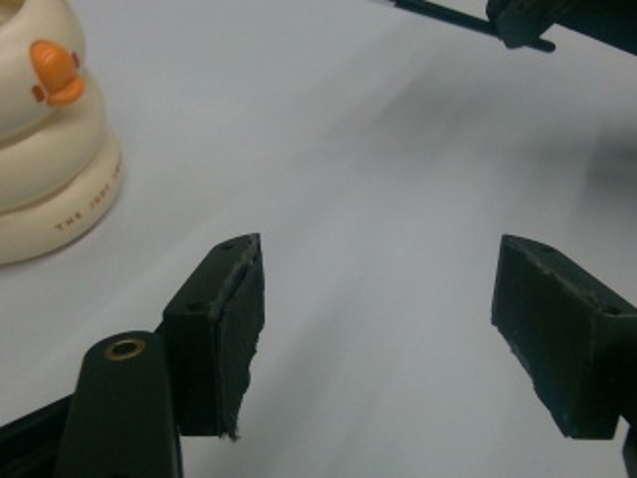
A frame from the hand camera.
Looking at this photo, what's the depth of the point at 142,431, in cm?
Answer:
5.4 cm
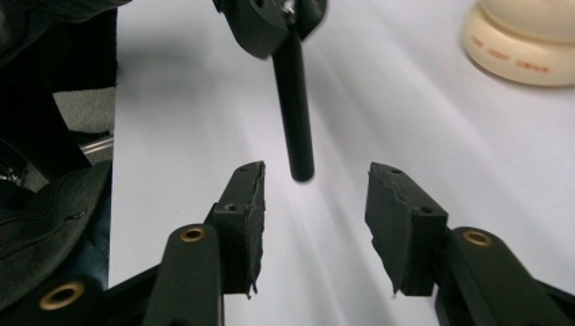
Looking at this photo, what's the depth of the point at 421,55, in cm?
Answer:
24.1 cm
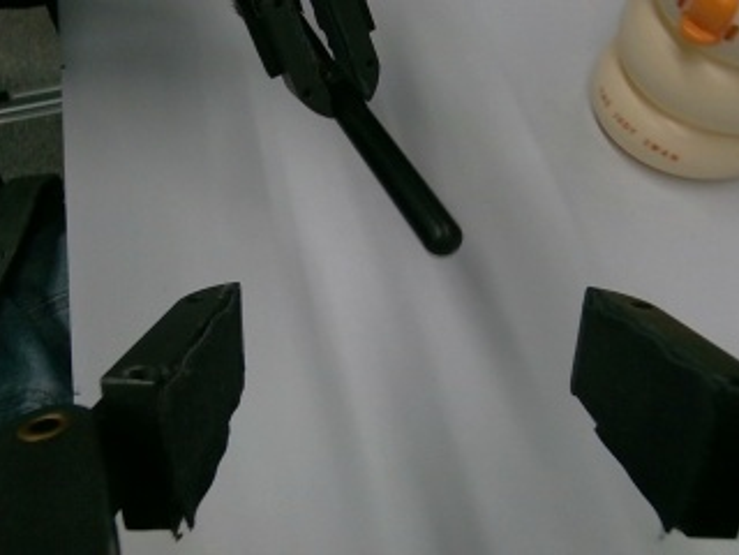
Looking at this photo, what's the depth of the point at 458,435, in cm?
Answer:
20.8 cm
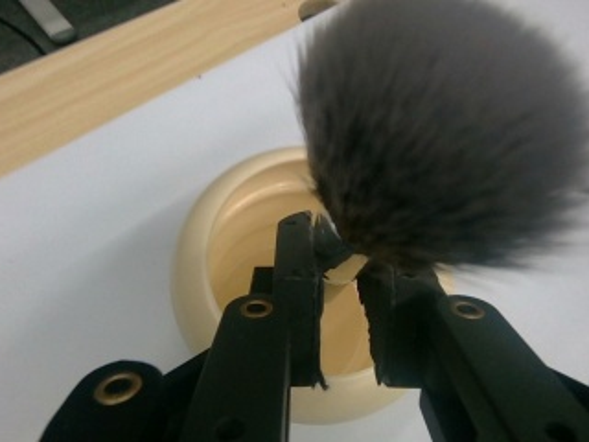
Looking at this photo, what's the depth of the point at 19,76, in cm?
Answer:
29.7 cm
